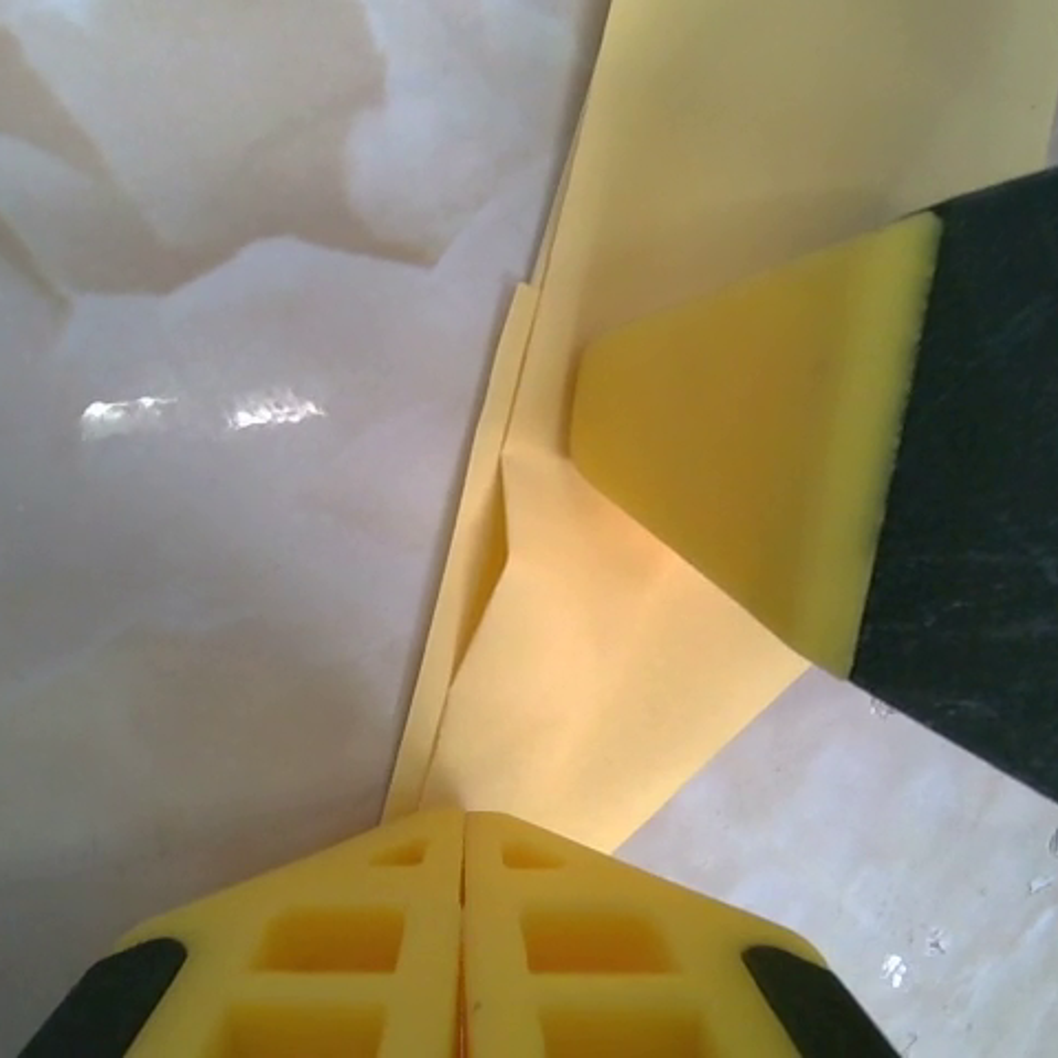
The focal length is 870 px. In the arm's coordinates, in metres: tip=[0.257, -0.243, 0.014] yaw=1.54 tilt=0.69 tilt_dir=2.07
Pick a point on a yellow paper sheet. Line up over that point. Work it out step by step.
Yellow paper sheet: pixel (754, 131)
Going straight down, the gripper lands at: (453, 843)
Error right in the picture ≈ 0.043 m
Error up in the picture ≈ 0.083 m
Picture right, in the arm's axes = (cos(yaw), sin(yaw)) = (cos(1.54), sin(1.54)) = (0.031, 1.000)
Picture up, in the arm's axes = (-sin(yaw), cos(yaw)) = (-1.000, 0.031)
Move = error right * picture right + error up * picture up = 0.043 * (0.031, 1.000) + 0.083 * (-1.000, 0.031) = (-0.082, 0.046) m
Target = tip + move = (0.257, -0.243) + (-0.082, 0.046) = (0.175, -0.197) m
Distance to move = sqrt((-0.082)^2 + 0.046^2) = 0.094 m
Lined up before moving (within 0.02 m)? 0.094 >= 0.02, so no
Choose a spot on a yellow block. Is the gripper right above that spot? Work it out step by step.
Yellow block: pixel (735, 417)
Going straight down, the gripper lands at: (453, 843)
Error right in the picture ≈ 0.008 m
Error up in the picture ≈ 0.047 m
Picture right, in the arm's axes = (cos(yaw), sin(yaw)) = (cos(1.54), sin(1.54)) = (0.031, 1.000)
Picture up, in the arm's axes = (-sin(yaw), cos(yaw)) = (-1.000, 0.031)
Move = error right * picture right + error up * picture up = 0.008 * (0.031, 1.000) + 0.047 * (-1.000, 0.031) = (-0.047, 0.009) m
Target = tip + move = (0.257, -0.243) + (-0.047, 0.009) = (0.210, -0.234) m
Distance to move = sqrt((-0.047)^2 + 0.009^2) = 0.048 m
Lined up (within 0.02 m)? 0.048 >= 0.02, so no
